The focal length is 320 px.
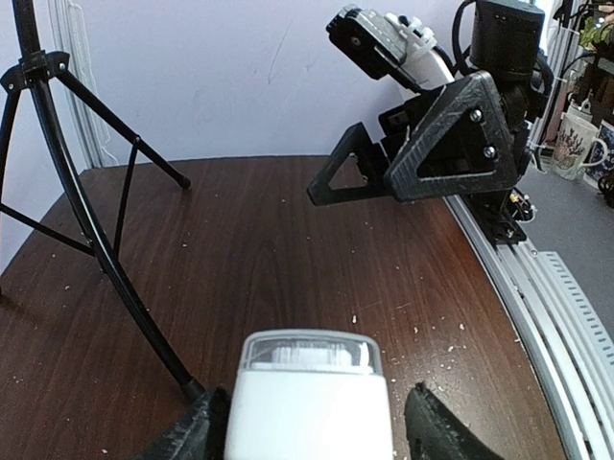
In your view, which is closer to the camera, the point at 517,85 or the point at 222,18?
the point at 517,85

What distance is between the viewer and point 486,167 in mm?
155

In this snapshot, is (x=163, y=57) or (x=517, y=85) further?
(x=163, y=57)

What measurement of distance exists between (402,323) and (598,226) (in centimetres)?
49.0

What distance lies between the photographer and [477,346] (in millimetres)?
292

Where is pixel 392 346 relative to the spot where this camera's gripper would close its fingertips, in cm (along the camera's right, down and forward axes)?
(7.3, 5.1, 20.1)

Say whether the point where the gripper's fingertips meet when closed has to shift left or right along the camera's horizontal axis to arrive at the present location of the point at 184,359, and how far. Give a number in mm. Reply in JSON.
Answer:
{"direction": "left", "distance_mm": 126}

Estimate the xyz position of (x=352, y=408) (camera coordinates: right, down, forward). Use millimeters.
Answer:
(8, 37, 64)

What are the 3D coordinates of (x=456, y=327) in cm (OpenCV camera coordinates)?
(14.7, 9.2, 31.0)

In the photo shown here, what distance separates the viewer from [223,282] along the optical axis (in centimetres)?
35.0

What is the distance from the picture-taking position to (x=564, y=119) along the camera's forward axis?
0.55m

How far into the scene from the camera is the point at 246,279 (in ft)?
1.17

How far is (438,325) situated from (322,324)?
0.399 feet

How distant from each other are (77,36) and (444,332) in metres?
0.79

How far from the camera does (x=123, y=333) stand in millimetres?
288

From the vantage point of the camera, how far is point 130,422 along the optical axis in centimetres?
22.0

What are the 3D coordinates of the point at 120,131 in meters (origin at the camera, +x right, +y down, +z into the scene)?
(-0.230, -0.127, 0.317)

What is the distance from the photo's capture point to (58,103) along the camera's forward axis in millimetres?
454

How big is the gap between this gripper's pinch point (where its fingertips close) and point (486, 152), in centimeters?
14.6

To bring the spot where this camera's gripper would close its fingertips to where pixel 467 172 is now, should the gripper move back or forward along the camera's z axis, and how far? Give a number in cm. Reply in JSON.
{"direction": "forward", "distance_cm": 7.3}

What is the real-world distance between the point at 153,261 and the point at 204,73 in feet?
1.23

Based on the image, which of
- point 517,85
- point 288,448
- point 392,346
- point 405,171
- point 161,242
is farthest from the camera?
point 161,242

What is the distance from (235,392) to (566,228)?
1.954 ft

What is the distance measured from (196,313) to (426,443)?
0.953 feet

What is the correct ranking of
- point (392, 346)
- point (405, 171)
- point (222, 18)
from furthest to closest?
point (222, 18), point (392, 346), point (405, 171)

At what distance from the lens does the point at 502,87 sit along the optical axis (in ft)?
0.68
